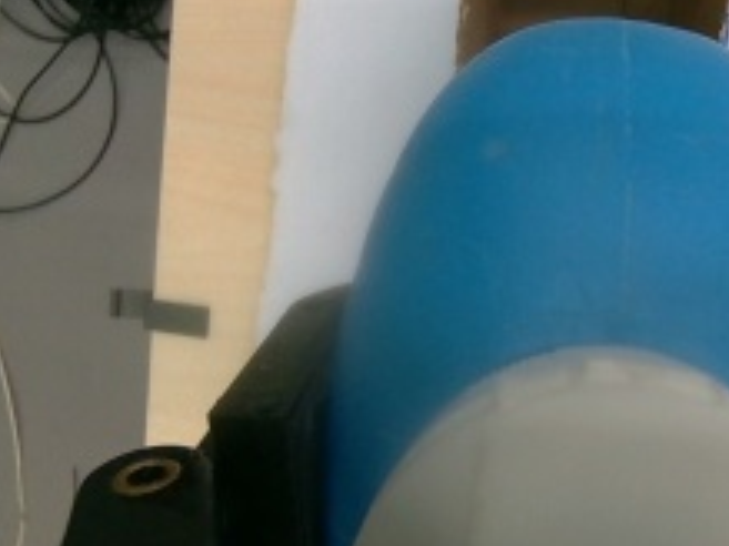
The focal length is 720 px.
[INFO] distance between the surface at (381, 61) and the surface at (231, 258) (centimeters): 15.6
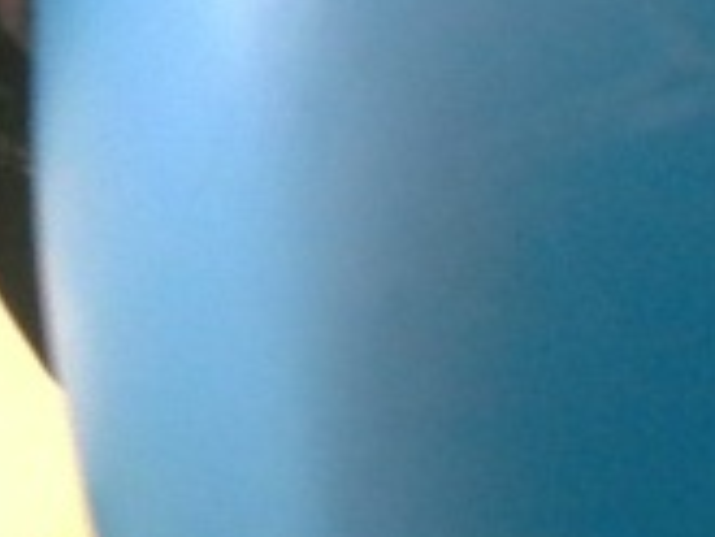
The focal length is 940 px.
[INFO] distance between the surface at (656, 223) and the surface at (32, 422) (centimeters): 130.6
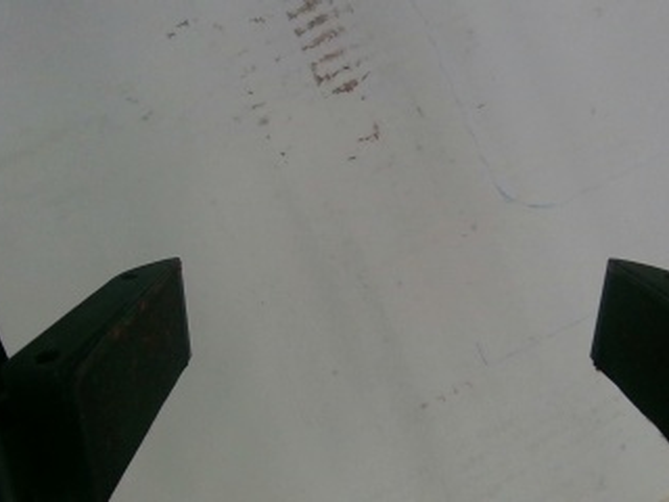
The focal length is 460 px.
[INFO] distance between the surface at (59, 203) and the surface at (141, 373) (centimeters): 23.2
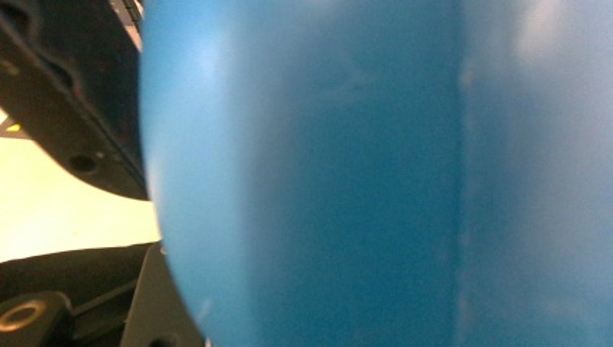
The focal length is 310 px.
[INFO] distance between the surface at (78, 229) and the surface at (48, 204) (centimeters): 18.9
